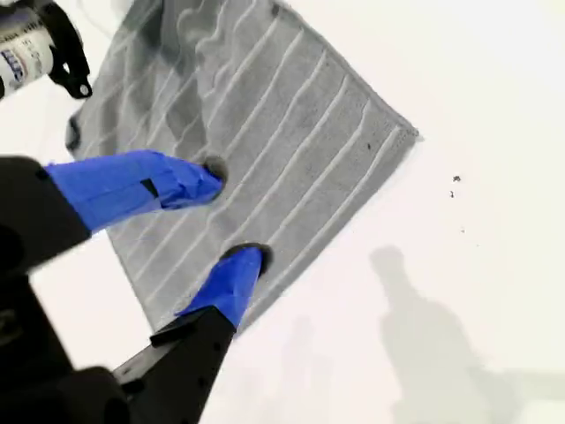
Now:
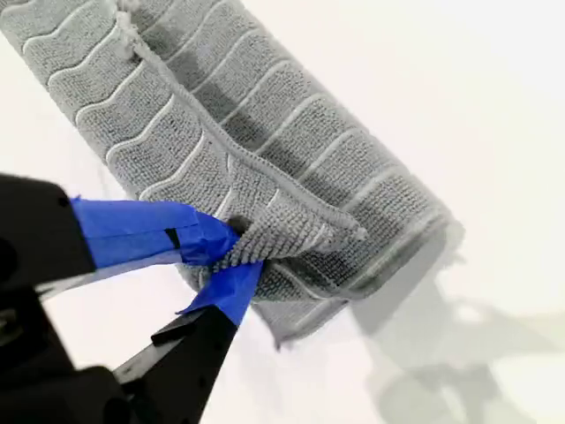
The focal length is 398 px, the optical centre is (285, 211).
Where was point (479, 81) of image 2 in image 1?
[402, 167]
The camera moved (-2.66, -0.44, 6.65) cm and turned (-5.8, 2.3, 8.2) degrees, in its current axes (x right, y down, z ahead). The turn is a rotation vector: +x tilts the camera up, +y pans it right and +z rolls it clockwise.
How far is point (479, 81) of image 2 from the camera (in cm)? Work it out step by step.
Same point in image 1: (402, 167)
Lens distortion: small
With the camera's turn undone = (402, 167) rotated by (5.8, -2.3, -8.2) degrees = (376, 111)
Parallax in x = 376 - 479 = -103 px
Pixels from centre = 376 - 285 = 91 px
Depth = (focal length * move right - pixels from centre * move ahead) / parallax = (398 * (-2.66) - 91 * 6.65) / (-103) = (-1058.68 - 605.15) / (-103) = -1663.83 / (-103) = 16.2 cm
